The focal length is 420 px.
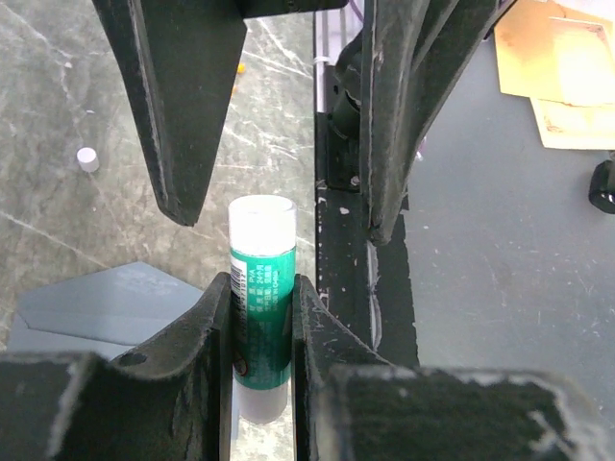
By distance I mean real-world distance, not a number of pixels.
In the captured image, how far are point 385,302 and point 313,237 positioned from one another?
113 millimetres

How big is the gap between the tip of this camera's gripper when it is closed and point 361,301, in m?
0.350

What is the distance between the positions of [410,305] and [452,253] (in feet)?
0.328

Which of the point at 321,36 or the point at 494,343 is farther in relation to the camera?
the point at 321,36

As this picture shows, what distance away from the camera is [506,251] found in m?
0.571

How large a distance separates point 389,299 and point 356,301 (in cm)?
4.2

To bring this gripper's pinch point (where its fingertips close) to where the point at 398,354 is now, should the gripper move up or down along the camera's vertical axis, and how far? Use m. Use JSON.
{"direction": "down", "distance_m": 0.121}

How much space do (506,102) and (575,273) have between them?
0.948 ft

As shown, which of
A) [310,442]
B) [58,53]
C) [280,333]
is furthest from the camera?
[58,53]

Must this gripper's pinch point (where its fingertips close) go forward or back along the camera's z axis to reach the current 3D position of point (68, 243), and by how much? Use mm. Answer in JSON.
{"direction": "forward", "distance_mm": 271}

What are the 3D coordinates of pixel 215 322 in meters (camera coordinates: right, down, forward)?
(-0.022, 0.022, 0.098)

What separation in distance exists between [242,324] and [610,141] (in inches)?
31.91

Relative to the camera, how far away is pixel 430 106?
10.9 centimetres

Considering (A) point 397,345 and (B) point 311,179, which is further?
(B) point 311,179

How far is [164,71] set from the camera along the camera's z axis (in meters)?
0.101

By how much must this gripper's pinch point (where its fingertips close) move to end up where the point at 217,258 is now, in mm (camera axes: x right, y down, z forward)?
(-86, 13, 310)

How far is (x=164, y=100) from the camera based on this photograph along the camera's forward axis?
0.102 meters

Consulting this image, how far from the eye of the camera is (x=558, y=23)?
30.58 inches

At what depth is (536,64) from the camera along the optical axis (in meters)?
0.730

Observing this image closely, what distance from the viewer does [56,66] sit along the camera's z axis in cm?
49.4

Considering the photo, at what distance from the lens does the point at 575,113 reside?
2.321 feet

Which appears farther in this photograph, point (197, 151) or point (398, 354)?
point (398, 354)

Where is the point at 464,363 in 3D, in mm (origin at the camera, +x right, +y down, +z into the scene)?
(182, 155, 491)

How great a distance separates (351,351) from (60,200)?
453mm

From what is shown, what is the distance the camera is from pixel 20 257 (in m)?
0.402

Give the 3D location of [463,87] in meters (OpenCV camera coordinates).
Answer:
(0.248, -0.227, 0.674)

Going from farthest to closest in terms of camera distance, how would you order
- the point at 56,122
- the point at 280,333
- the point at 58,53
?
the point at 58,53 > the point at 56,122 > the point at 280,333
